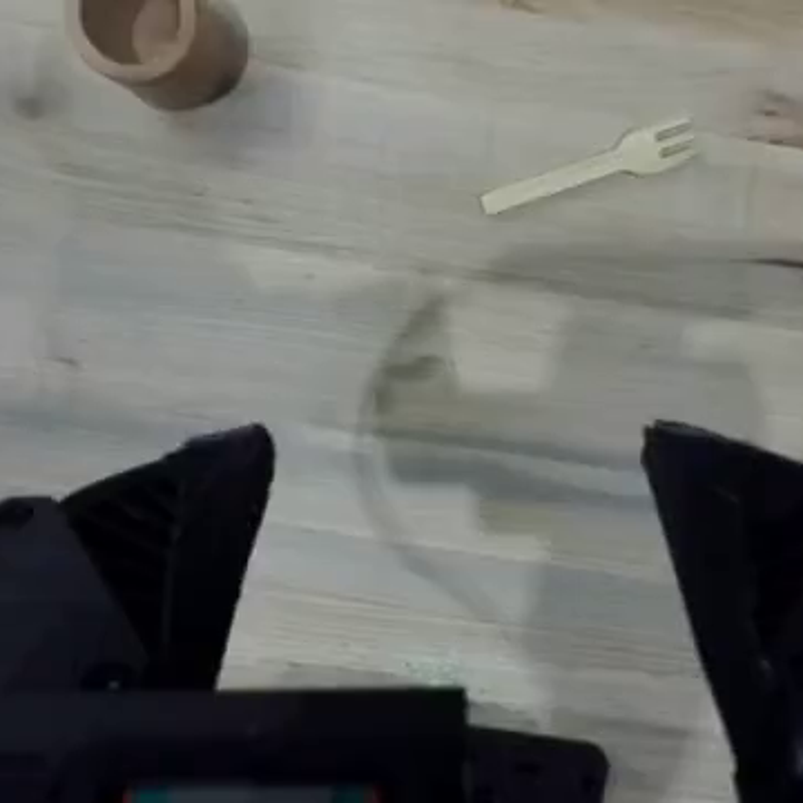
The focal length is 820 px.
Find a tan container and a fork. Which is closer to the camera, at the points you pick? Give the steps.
Tan container: at (188, 63), depth ≈ 36.8 cm
Fork: at (654, 148), depth ≈ 41.2 cm
Compare the depths: 36.8 < 41.2
Answer: tan container
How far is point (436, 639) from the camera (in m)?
0.447
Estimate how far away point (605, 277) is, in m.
0.423
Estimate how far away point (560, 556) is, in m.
0.440
